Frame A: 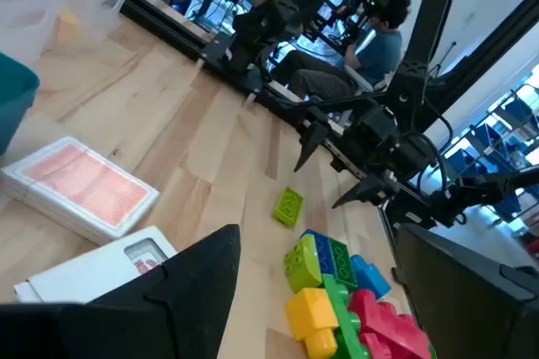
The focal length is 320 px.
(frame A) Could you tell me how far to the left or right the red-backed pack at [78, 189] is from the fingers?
177 millimeters to the left
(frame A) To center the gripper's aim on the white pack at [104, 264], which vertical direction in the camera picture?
down
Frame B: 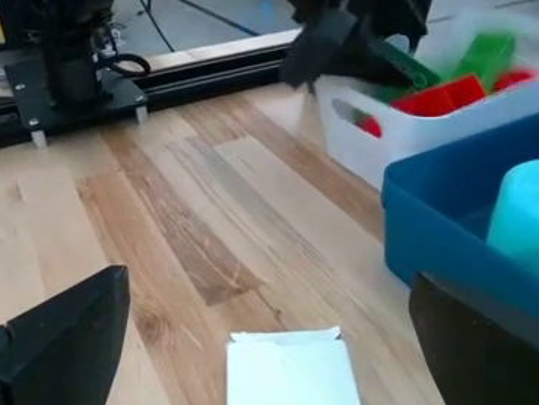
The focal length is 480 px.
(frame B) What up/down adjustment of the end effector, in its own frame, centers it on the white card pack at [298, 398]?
103 millimeters down
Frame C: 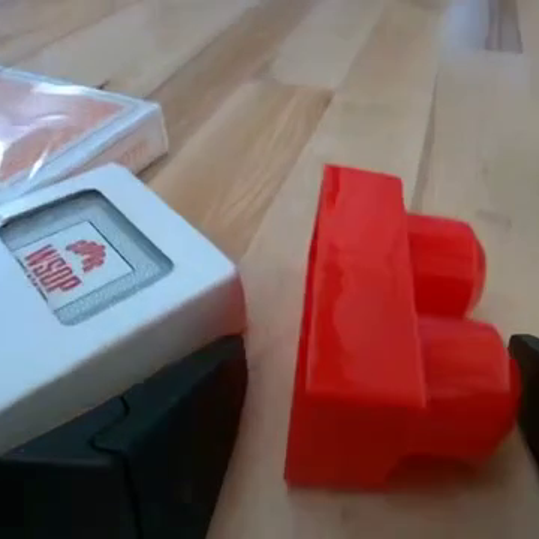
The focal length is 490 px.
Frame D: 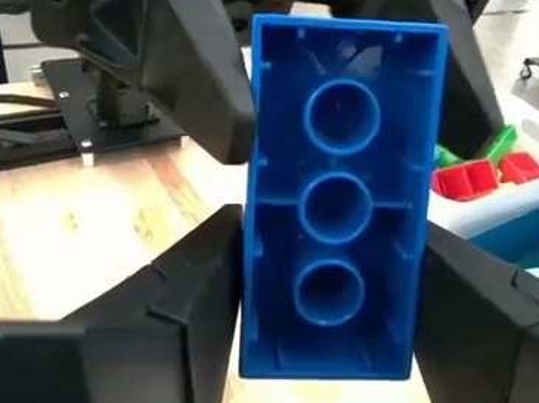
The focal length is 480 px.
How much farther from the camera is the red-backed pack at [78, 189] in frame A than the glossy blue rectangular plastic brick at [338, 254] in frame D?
156 millimeters
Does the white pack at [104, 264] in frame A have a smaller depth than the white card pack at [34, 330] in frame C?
no
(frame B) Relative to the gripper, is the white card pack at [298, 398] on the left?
no
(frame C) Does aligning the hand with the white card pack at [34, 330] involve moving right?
no
